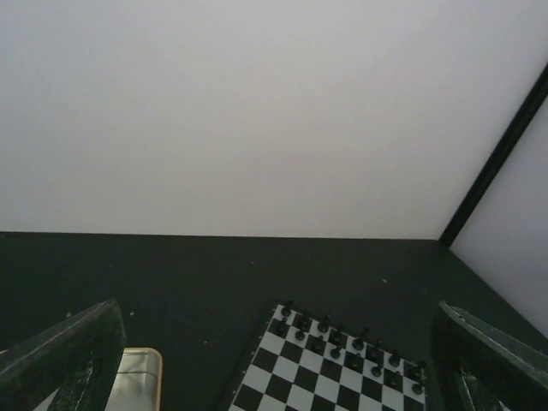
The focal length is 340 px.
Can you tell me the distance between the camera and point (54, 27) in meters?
0.47

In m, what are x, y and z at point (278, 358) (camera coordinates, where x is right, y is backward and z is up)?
(0.005, -0.489, -0.220)

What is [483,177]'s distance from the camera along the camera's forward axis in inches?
35.36

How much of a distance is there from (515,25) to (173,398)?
916 mm

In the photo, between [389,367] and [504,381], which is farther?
[389,367]

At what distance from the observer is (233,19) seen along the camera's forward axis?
52.7cm

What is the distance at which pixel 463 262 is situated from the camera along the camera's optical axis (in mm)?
903

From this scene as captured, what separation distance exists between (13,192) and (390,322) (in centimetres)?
71.3

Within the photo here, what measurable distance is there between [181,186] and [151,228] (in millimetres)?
115

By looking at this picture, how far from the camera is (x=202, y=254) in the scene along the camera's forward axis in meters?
0.67

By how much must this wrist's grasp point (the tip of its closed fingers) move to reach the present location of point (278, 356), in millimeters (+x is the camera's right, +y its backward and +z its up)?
(4, -396, -186)

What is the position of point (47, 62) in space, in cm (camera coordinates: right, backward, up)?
(-33.4, -48.6, 21.3)

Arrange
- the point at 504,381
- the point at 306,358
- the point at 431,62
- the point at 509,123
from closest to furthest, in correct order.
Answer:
1. the point at 504,381
2. the point at 306,358
3. the point at 431,62
4. the point at 509,123

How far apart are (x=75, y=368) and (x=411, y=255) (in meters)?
0.89

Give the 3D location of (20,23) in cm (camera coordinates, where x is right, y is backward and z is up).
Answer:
(-34.8, -45.4, 25.1)

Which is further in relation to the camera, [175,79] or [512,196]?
[512,196]

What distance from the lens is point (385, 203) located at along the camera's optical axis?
2.811ft

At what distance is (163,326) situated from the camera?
50.3cm

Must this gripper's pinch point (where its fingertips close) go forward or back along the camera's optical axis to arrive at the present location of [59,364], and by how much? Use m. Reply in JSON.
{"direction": "back", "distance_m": 0.027}

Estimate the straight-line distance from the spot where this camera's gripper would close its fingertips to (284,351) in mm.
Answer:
445

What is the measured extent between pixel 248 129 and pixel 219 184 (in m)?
0.13

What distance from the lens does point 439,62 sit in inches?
26.83

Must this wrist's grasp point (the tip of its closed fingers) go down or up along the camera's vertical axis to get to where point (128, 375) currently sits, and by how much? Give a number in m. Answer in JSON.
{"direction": "down", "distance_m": 0.181}

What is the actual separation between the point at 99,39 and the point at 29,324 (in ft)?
1.36

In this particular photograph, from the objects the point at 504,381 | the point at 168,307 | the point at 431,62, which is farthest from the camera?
the point at 431,62

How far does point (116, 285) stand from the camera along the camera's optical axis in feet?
1.80
